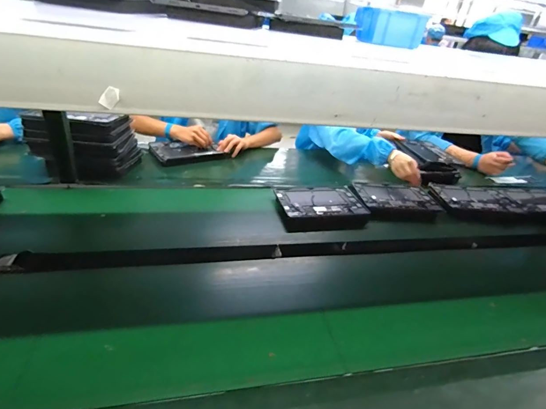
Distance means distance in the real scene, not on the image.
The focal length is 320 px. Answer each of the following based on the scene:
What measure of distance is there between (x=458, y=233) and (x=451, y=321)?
38.5cm

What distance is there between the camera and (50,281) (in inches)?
26.05

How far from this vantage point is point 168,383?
481mm

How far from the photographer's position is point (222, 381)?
0.490 m

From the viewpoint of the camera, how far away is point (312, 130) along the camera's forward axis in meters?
1.384

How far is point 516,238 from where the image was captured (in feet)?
3.165

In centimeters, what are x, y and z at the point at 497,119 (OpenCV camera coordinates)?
(21.7, -8.2, 32.0)

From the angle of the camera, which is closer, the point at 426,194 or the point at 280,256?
the point at 280,256

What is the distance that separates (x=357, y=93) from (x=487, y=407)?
54.7 cm

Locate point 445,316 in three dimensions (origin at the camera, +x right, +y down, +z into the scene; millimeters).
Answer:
(358, 233, 674)

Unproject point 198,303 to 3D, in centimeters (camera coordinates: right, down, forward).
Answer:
(-16.8, 22.2, 71.3)

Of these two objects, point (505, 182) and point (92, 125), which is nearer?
point (92, 125)

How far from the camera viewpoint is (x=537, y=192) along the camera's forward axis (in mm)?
1230

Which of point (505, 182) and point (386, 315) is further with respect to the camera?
point (505, 182)

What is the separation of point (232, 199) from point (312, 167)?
488 millimetres

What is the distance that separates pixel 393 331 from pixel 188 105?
577 mm

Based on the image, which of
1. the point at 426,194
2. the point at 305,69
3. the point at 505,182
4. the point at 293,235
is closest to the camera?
the point at 305,69

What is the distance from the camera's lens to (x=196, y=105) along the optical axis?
0.826 ft

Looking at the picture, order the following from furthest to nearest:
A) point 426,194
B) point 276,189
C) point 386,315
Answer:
1. point 426,194
2. point 276,189
3. point 386,315

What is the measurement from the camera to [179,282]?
727mm

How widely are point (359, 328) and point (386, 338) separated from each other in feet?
0.166

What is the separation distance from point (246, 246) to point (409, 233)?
1.589 ft

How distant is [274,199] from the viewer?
977 mm
